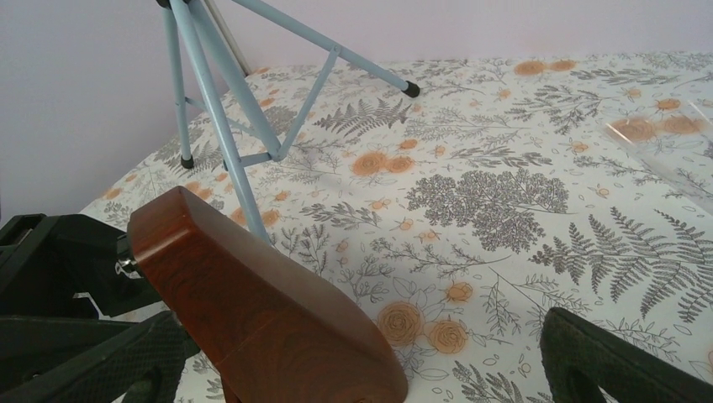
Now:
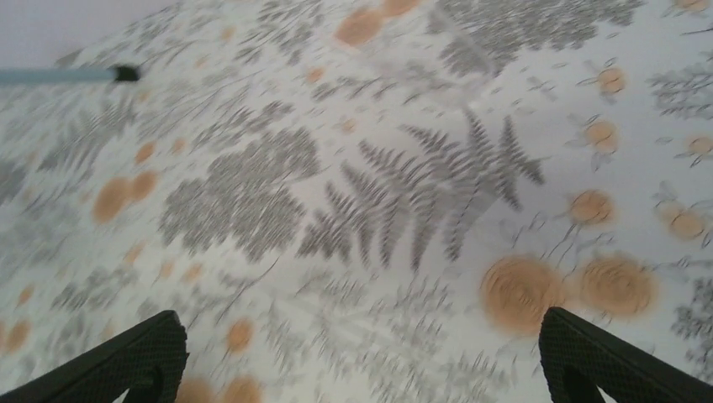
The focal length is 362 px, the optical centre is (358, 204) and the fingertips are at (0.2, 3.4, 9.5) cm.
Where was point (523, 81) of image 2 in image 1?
out of view
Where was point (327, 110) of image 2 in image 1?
[585, 175]
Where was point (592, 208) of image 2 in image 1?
out of view
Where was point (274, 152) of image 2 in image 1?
[526, 185]
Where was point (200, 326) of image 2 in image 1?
[426, 272]
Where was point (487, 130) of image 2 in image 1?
out of view
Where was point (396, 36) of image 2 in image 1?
[670, 147]
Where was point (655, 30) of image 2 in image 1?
out of view
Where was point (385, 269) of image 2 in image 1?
[612, 301]
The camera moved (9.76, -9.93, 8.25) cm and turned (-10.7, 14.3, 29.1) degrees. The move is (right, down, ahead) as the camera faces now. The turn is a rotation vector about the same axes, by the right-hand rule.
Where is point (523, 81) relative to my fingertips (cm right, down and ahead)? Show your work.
Match in image 1: out of view, so can't triangulate
Depth by eye ≈ 22.3 cm
Right of the camera = (x - centre x) × depth / focal length = (523 - 358) × 22.3 / 362 = 10.2 cm
Down from the camera = (y - centre y) × depth / focal length = (81 - 204) × 22.3 / 362 = -7.6 cm
From the fingertips = (right, down, depth) - fingertips = (10.2, -7.6, 22.3) - (0.2, 3.4, 9.5) = (10.0, -11.0, 12.8) cm
Between the fingers? no
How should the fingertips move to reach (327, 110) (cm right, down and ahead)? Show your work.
Match in image 1: (585, 175)
Lens distortion: small
Without the rotation = (585, 175) rotated by (10.7, -14.3, -29.1) degrees = (431, 33)
Shift in x = 431 - 327 = 104 px
Pixels from centre = 431 - 358 = 73 px
Depth = (focal length × move right - pixels from centre × move ahead) / shift = (362 × 9.76 - 73 × 8.25) / 104 = (3533.12 - 602.25) / 104 = 2930.87 / 104 = 28.2 cm
Right of the camera = (x - centre x) × depth / focal length = (327 - 358) × 28.2 / 362 = -2.4 cm
Down from the camera = (y - centre y) × depth / focal length = (110 - 204) × 28.2 / 362 = -7.3 cm
From the fingertips = (right, down, depth) - fingertips = (-2.4, -7.3, 28.2) - (0.2, 3.4, 9.5) = (-2.6, -10.7, 18.7) cm
Between the fingers? no
